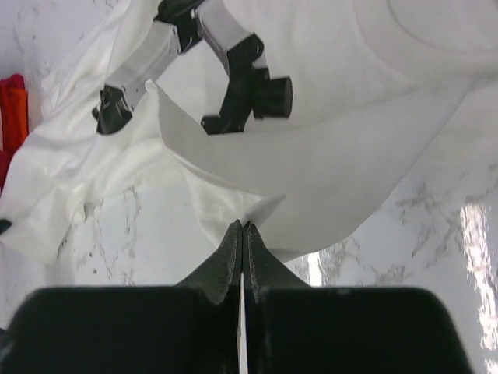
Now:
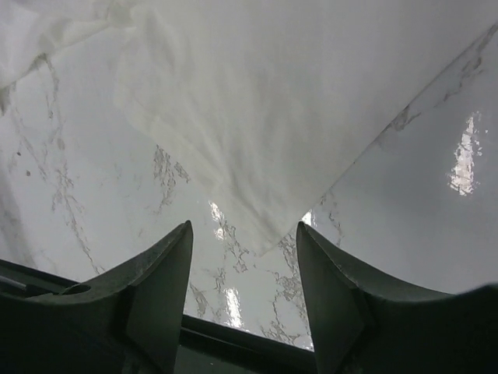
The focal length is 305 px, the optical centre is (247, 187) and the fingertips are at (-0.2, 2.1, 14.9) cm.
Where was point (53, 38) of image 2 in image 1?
[144, 177]
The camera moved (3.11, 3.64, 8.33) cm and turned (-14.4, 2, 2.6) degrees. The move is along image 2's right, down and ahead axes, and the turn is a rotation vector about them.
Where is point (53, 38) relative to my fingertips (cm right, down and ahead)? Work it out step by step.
In image 1: (144, 177)
Lens distortion: small
Without the rotation = (144, 177) rotated by (14.4, -2, -2.6) degrees = (125, 103)
Disparity in x = 125 - 53 = 72 px
Pixels from centre = 125 - 247 = -122 px
Depth = (focal length * move right - pixels from centre * move ahead) / disparity = (305 * 3.11 - (-122) * 8.33) / 72 = (948.55 - (-1016.26)) / 72 = 1964.81 / 72 = 27.3 cm
Right of the camera: about -17.6 cm
Down from the camera: about -13.6 cm
Offset = (right, down, depth) - fingertips = (-17.6, -13.6, 27.3) - (-0.2, 2.1, 14.9) = (-17.4, -15.7, 12.4) cm
Would the fingertips close on that exact spot? no
